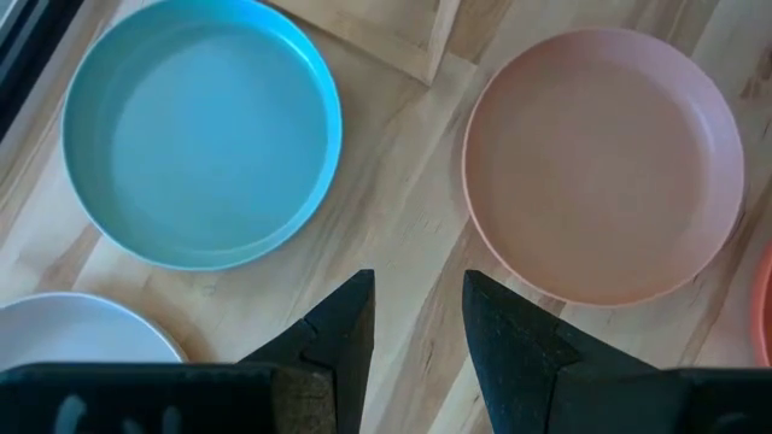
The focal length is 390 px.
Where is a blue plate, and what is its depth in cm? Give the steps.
Position in the image: (199, 130)
Edge pixels: (63, 135), (341, 135)
Size in the image = 341 - 63 = 278 px
Actual size ≈ 18.7 cm
Distance from the camera = focal length × actual size / size in the image = 390 × 18.7 / 278 = 26.2 cm
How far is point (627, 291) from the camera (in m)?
0.263
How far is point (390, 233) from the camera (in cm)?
27.4
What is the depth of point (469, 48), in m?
0.280
